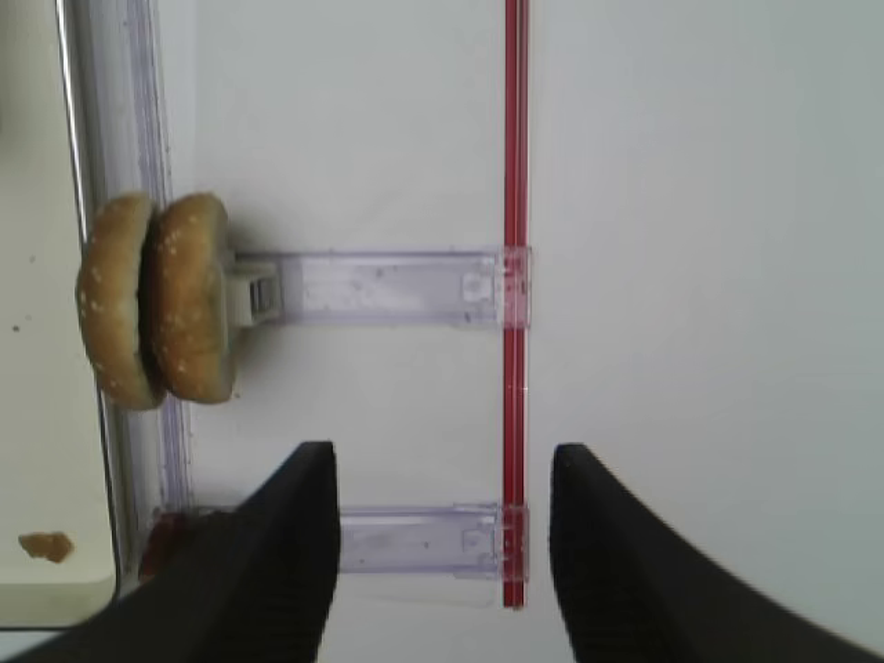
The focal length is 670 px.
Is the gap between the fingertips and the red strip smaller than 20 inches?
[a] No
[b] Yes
b
